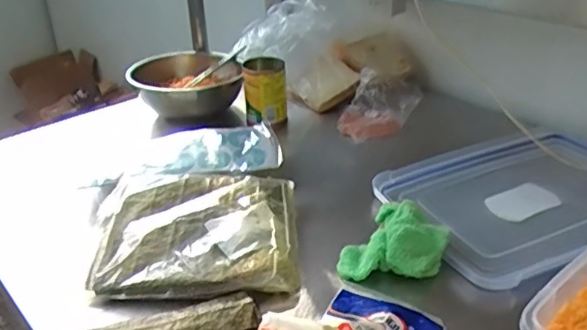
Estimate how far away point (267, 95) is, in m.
0.926
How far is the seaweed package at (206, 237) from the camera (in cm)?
66.4
